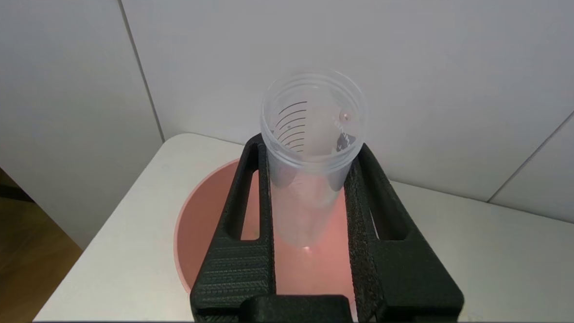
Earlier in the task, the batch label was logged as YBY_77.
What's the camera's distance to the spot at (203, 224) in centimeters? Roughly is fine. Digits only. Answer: 26
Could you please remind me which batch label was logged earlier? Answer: The batch label logged earlier was YBY_77.
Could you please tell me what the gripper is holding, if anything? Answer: A clear plastic cup
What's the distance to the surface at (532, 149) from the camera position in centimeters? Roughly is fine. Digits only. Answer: 30
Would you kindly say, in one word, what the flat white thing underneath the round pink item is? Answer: Table
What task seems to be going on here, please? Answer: The gripper seems to be picking up or placing a clear cup over a round pink item.
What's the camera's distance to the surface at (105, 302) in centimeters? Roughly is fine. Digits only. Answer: 27
